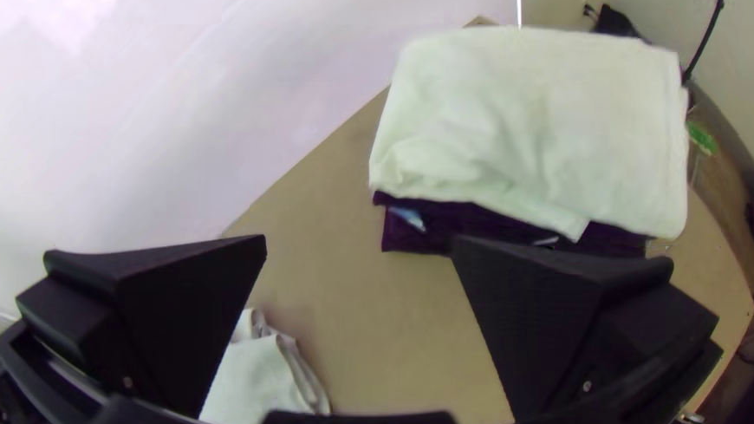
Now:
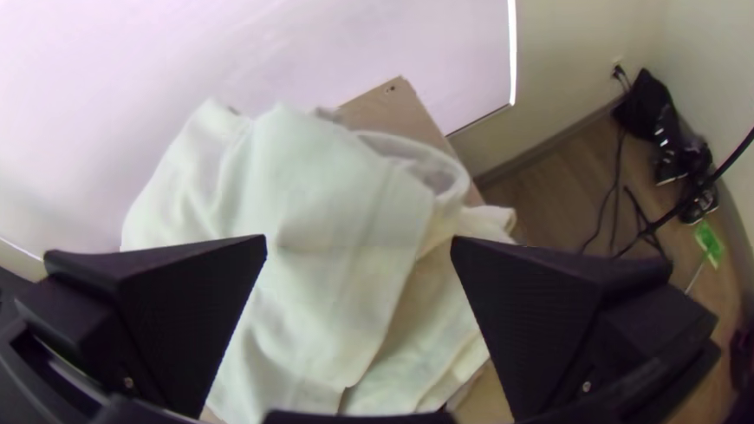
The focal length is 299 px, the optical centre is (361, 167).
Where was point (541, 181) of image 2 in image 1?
hidden
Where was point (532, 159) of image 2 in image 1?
hidden
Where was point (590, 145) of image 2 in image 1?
hidden
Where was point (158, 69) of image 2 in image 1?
[243, 33]
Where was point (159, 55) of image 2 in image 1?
[247, 17]
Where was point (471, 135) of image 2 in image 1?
hidden
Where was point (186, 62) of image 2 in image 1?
[276, 24]
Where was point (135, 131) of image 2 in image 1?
[203, 116]
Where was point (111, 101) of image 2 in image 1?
[176, 79]
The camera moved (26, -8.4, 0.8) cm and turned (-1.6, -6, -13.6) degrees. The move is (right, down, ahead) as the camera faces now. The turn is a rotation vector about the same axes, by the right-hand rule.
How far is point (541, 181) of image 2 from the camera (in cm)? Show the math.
Same point in image 1: hidden, so can't triangulate
Depth: about 103.1 cm
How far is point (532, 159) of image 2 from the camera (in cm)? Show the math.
Same point in image 1: hidden, so can't triangulate
Depth: about 104.3 cm
